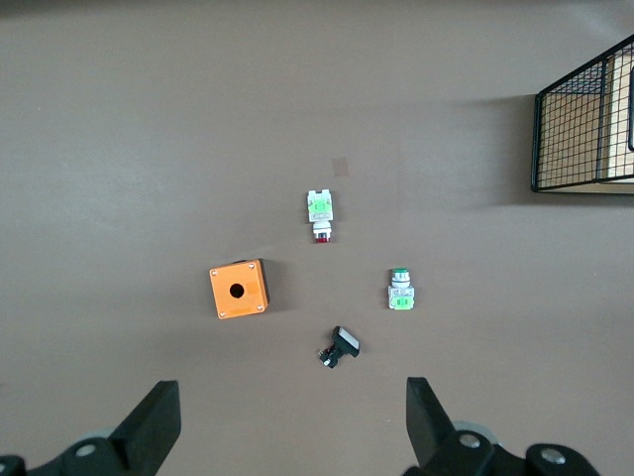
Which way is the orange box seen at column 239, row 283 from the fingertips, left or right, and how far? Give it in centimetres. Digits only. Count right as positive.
-11.1
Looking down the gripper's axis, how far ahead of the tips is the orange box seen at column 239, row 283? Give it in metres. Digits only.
0.409
